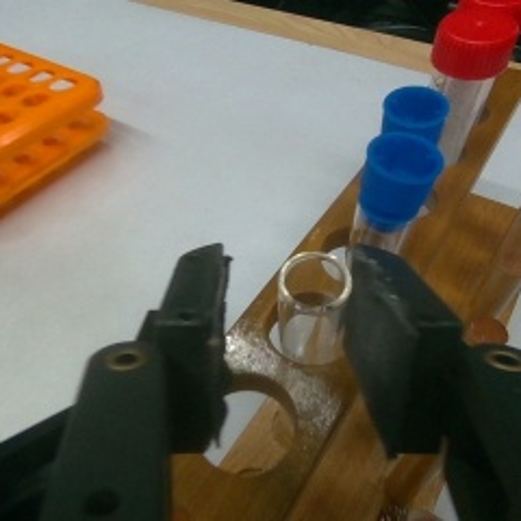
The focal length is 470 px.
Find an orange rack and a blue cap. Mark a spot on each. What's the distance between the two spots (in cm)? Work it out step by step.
Orange rack: pixel (5, 120), depth ≈ 28.2 cm
Blue cap: pixel (402, 168), depth ≈ 10.3 cm
Gap in the image plane ≈ 18.8 cm
Depth gap = 28.2 - 10.3 = 17.9 cm
Total distance = sqrt(gap in the image plane^2 + depth gap^2) = sqrt(18.8^2 + 17.9^2) = 26.0 cm
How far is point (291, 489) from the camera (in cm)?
9.5
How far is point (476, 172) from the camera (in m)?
0.158
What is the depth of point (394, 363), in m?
0.074
